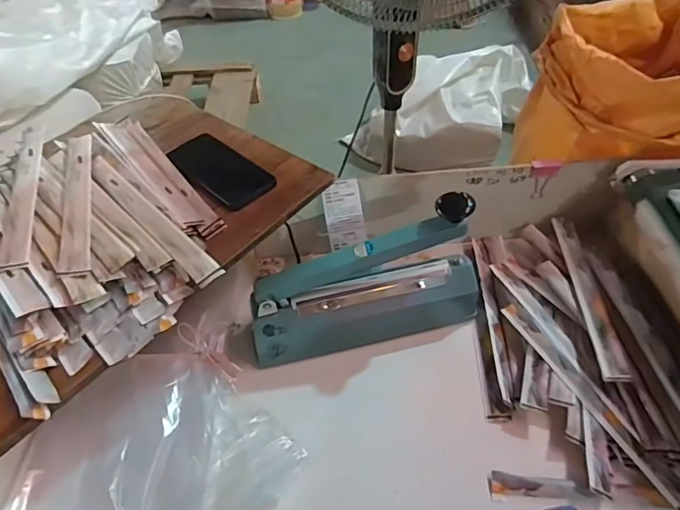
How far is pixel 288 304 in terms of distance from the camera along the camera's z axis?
604mm

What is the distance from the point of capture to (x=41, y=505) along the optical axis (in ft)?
1.69

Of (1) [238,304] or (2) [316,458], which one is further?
(1) [238,304]

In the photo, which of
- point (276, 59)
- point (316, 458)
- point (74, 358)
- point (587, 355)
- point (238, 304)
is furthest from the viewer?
point (276, 59)

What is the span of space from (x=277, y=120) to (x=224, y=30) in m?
0.40

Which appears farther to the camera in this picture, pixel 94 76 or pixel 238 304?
pixel 94 76

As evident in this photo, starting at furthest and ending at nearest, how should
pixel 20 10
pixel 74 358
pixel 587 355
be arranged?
1. pixel 20 10
2. pixel 587 355
3. pixel 74 358

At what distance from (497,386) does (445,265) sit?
0.17 m

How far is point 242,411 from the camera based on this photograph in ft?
1.89

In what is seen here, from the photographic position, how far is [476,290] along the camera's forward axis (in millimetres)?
648

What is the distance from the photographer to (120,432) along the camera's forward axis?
56.2 centimetres

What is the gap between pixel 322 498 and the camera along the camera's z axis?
526mm

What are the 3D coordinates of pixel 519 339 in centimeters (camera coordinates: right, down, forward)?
(24.1, 11.3, 64.4)

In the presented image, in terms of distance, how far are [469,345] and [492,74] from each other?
1.34 m

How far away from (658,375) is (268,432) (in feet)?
1.51

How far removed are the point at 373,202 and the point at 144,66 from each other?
1372 millimetres

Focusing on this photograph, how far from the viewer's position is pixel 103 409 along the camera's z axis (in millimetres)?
588

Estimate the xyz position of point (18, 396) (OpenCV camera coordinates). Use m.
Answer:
(-0.289, 0.127, 0.431)

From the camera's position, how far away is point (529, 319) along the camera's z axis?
2.086ft

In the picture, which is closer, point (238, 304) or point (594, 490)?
point (594, 490)

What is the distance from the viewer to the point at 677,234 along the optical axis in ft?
1.87

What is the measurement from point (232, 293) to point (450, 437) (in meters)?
0.35

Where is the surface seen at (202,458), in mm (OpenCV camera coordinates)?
(-152, 226, 532)
